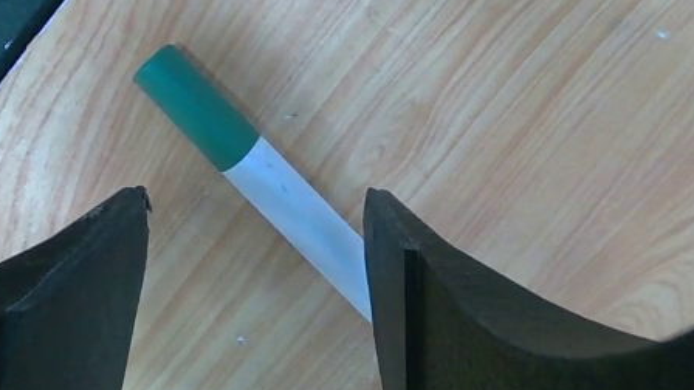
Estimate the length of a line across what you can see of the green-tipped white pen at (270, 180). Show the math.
Physical size ≈ 1.3 cm
Opposite edges: (249, 201), (288, 163)
Apparent size = √((288 - 249)² + (201 - 163)²) = 54 px
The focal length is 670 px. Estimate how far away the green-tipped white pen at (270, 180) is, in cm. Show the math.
Depth = focal length · physical size / apparent size = 670 · 1.3 / 54 = 16.1 cm
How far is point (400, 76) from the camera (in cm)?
16.2
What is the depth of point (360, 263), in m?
0.163
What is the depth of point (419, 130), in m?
0.164
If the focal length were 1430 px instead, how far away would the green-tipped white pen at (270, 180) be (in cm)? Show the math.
Depth = focal length · physical size / apparent size = 1430 · 1.3 / 54 = 34.4 cm
